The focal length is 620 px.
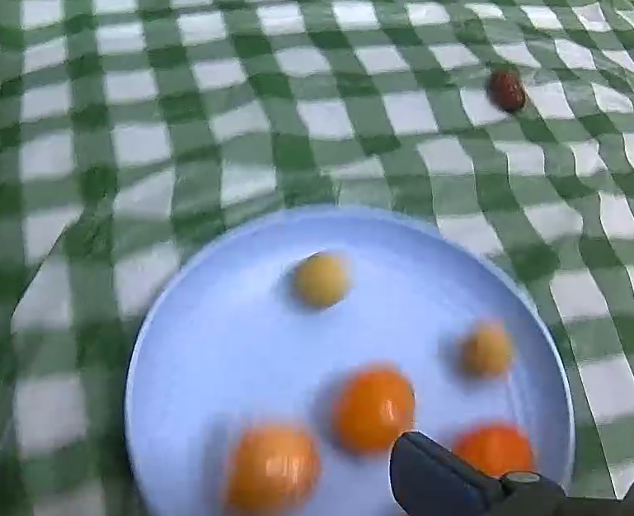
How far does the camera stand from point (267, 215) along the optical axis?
33.1 centimetres

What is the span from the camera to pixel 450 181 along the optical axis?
36.8 cm

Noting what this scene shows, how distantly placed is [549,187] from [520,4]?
234 millimetres

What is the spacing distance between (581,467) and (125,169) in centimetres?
29.5

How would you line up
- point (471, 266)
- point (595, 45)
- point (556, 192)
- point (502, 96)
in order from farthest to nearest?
point (595, 45)
point (502, 96)
point (556, 192)
point (471, 266)

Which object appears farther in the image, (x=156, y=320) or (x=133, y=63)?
(x=133, y=63)

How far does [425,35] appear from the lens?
1.532 ft

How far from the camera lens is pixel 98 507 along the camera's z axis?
222 millimetres

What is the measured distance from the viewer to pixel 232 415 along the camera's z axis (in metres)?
0.256

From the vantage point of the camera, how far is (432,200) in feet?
1.170

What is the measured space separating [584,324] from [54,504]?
0.933 ft

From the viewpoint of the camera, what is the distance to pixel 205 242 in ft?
1.038

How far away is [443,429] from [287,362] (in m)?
0.079

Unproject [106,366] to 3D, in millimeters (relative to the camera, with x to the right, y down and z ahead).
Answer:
(-96, 50, 267)

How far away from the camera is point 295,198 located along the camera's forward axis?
341 mm

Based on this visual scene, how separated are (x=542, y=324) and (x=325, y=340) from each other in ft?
0.356

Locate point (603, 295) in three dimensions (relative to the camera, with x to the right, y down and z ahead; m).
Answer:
(0.172, 0.020, 0.336)

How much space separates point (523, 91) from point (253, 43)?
0.204 metres

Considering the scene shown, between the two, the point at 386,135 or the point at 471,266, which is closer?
the point at 471,266

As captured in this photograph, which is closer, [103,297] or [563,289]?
[103,297]

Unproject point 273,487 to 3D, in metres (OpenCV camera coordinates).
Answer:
(-0.014, 0.086, 0.219)

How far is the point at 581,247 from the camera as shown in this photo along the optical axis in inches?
13.96

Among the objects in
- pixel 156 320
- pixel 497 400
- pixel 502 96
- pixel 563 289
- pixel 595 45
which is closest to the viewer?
pixel 156 320
